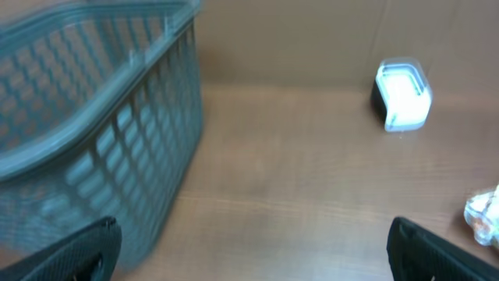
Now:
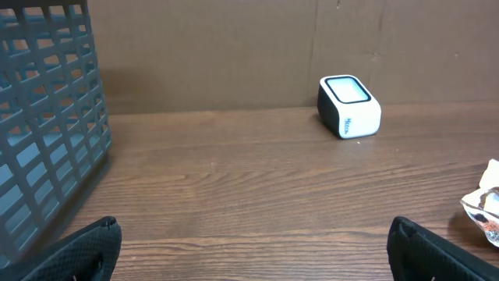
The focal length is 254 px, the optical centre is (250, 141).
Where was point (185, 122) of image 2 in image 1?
[255, 96]
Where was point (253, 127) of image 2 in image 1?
[312, 108]
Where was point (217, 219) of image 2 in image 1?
[280, 188]
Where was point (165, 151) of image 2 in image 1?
[240, 125]
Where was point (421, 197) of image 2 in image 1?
[440, 194]
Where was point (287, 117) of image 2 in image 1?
[342, 100]
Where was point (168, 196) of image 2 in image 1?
[246, 165]
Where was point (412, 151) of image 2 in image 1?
[449, 149]
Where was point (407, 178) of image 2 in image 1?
[434, 175]
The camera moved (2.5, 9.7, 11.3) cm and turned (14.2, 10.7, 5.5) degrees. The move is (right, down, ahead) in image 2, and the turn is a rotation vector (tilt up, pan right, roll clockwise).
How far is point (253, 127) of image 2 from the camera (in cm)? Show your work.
Match in image 1: (312, 108)
Lens distortion: small
Without the rotation = (312, 108) rotated by (-14.2, -10.7, -5.5) degrees = (263, 168)
Disparity in y = 168 − 127 = 41 px
Pixels from centre = 168 − 141 = 27 px
Depth = (focal length × move down − pixels from centre × move ahead) / disparity = (254 × 9.7 − 27 × 11.3) / 41 = (2463.8 − 305.1) / 41 = 2158.7 / 41 = 52.7 cm
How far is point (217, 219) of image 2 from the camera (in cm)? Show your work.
Match in image 1: (280, 188)
Lens distortion: small
Without the rotation = (280, 188) rotated by (-14.2, -10.7, -5.5) degrees = (241, 256)
Disparity in y = 256 − 219 = 37 px
Pixels from centre = 256 − 141 = 115 px
Depth = (focal length × move down − pixels from centre × move ahead) / disparity = (254 × 9.7 − 115 × 11.3) / 37 = (2463.8 − 1299.5) / 37 = 1164.3 / 37 = 31.5 cm
